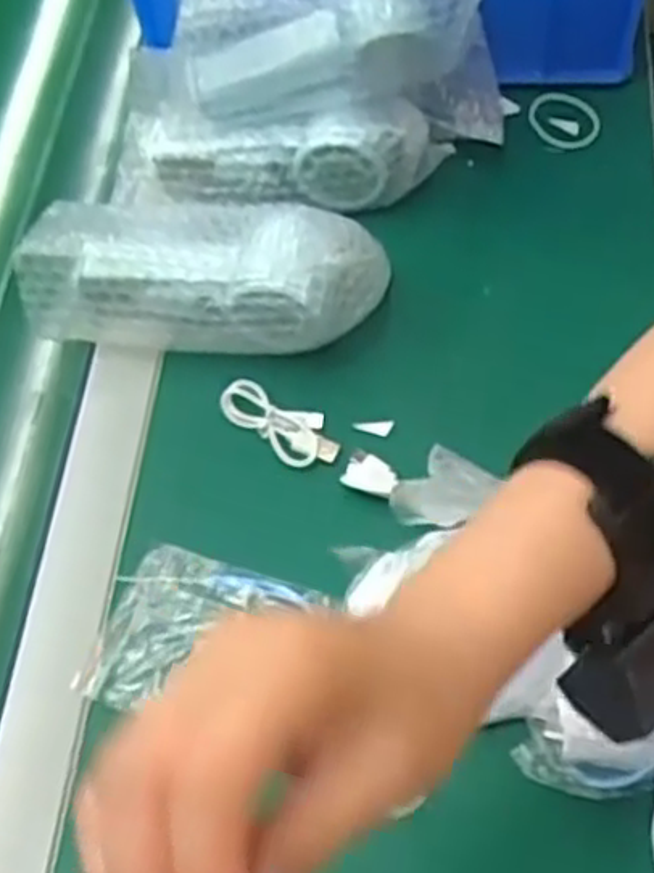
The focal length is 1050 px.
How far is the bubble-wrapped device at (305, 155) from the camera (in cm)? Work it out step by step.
Opposite edges: (118, 163), (455, 151)
True size: about 21.0 cm
Size in pixels = sqrt((455 - 118)^2 + (163 - 151)^2) = 337 px
Depth = focal length * true size / size in pixels = 1050 * 21.0 / 337 = 65.4 cm
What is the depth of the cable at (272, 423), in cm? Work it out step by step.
Opposite edges: (219, 398), (337, 456)
True size: about 7.3 cm
Size in pixels = sqrt((337 - 219)^2 + (456 - 398)^2) = 131 px
Depth = focal length * true size / size in pixels = 1050 * 7.3 / 131 = 58.5 cm
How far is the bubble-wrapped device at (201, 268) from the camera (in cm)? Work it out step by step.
Opposite edges: (14, 272), (391, 277)
True size: about 21.4 cm
Size in pixels = sqrt((391 - 14)^2 + (277 - 272)^2) = 377 px
Depth = focal length * true size / size in pixels = 1050 * 21.4 / 377 = 59.6 cm
